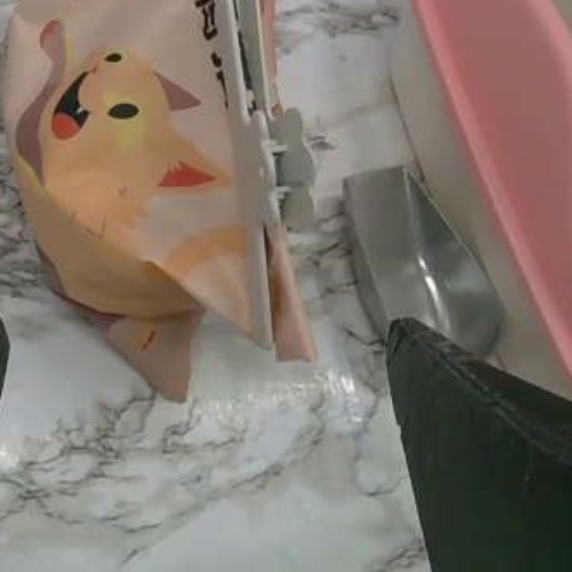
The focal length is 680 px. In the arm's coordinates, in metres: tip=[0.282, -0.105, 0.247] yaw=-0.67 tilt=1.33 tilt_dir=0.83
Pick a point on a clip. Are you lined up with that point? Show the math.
Clip: at (256, 158)
Where the gripper would land if lowered straight down: (81, 469)
Gap right in the picture ≈ 0.044 m
Gap up in the picture ≈ 0.102 m
Picture right, in the arm's axes = (cos(yaw), sin(yaw)) = (cos(-0.67), sin(-0.67)) = (0.784, -0.621)
Picture up, in the arm's axes = (-sin(yaw), cos(yaw)) = (0.621, 0.784)
Move = gap right × picture right + gap up × picture up = 0.044 × (0.784, -0.621) + 0.102 × (0.621, 0.784) = (0.098, 0.053) m
Target = tip + move = (0.282, -0.105) + (0.098, 0.053) = (0.380, -0.052) m
Distance to move = √(0.098² + 0.053²) = 0.111 m
Lined up (within 0.02 m)? 0.111 ≥ 0.02, so no
